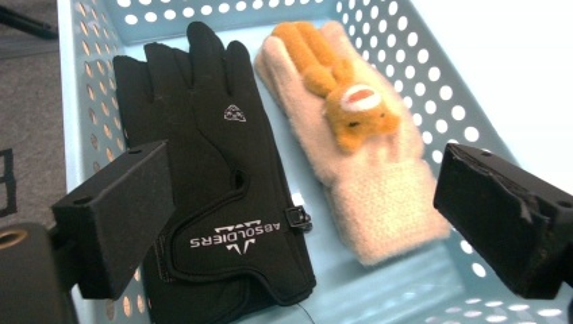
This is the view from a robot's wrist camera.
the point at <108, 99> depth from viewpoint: 7in
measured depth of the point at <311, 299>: 7in
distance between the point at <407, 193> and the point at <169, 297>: 6in
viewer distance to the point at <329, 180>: 7in
